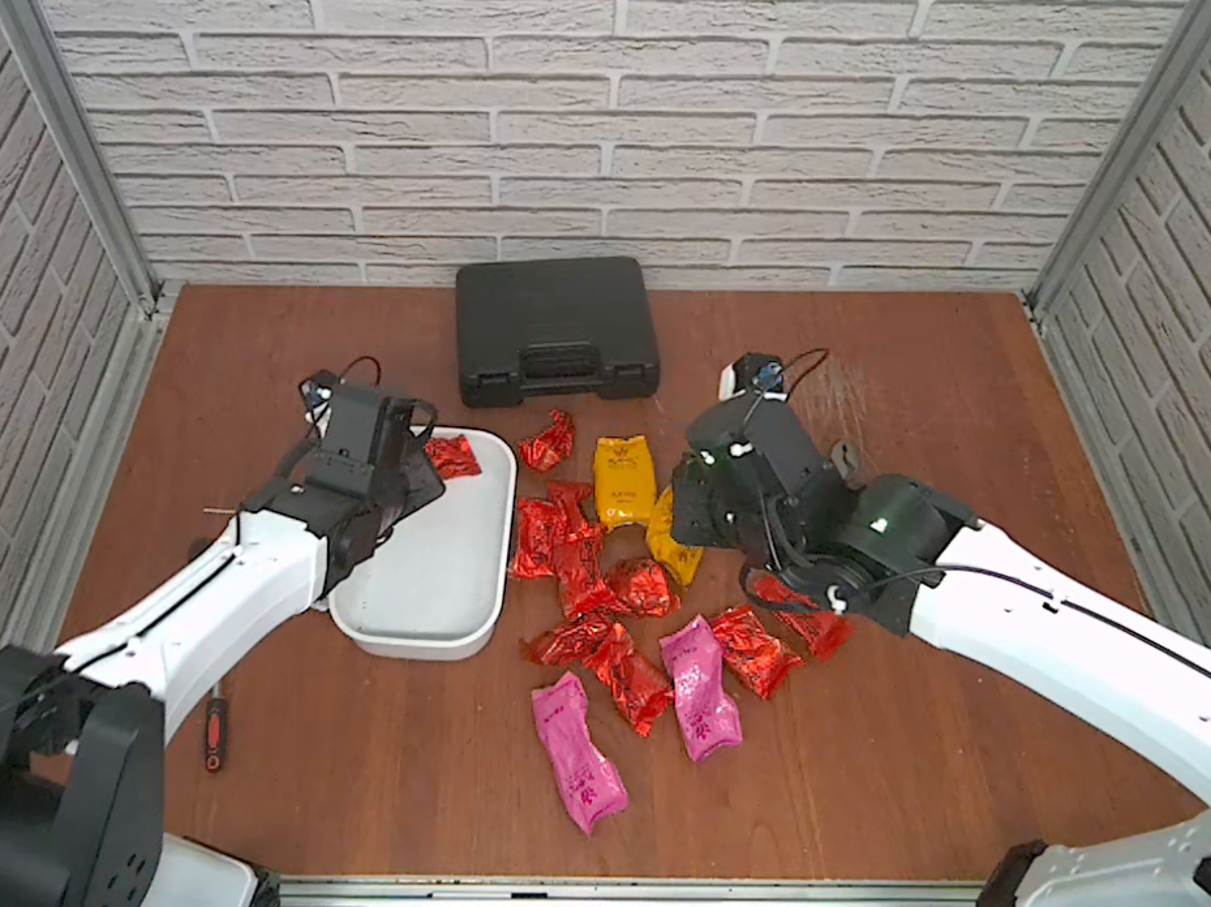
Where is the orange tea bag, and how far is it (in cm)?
(618, 464), 102.6 cm
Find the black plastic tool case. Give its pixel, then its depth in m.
(525, 326), 1.177 m
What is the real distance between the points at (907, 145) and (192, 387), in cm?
89.4
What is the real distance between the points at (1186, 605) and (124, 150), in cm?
128.5
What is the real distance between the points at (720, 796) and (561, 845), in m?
0.147
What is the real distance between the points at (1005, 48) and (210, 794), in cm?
108.4
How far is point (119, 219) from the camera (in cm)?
115.7
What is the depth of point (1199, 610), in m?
0.981
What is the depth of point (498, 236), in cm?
121.1
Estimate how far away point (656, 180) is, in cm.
114.3
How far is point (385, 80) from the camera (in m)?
1.040
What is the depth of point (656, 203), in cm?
116.4
